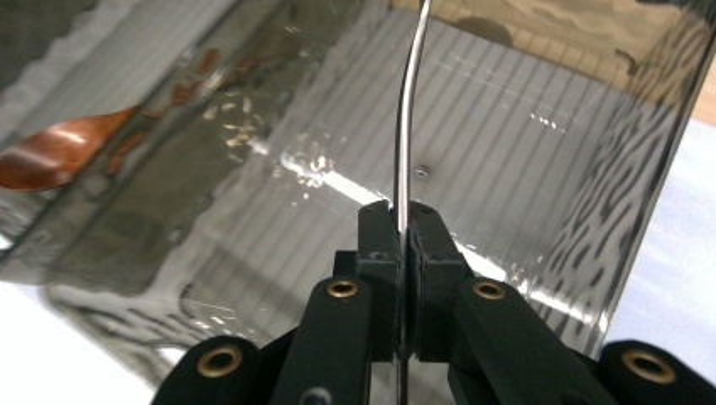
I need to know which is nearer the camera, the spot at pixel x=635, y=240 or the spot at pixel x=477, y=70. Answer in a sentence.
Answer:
Depth-wise, of the spot at pixel x=635, y=240 and the spot at pixel x=477, y=70, the nearer is the spot at pixel x=635, y=240.
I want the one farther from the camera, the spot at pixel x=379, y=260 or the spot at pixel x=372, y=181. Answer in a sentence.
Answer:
Given the spot at pixel x=379, y=260 and the spot at pixel x=372, y=181, the farther one from the lens is the spot at pixel x=372, y=181.
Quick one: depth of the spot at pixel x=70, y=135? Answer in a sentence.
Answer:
The range from the camera to the spot at pixel x=70, y=135 is 20.9 centimeters.
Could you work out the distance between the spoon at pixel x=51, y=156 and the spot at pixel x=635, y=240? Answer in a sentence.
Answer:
Measured in 3D, the distance from the spoon at pixel x=51, y=156 to the spot at pixel x=635, y=240 is 27.3 centimeters.
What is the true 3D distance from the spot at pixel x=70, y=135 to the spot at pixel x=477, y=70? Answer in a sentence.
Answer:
The segment joining the spot at pixel x=70, y=135 and the spot at pixel x=477, y=70 has a length of 24.0 centimeters.
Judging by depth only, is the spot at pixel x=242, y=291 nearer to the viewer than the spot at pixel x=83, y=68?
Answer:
yes
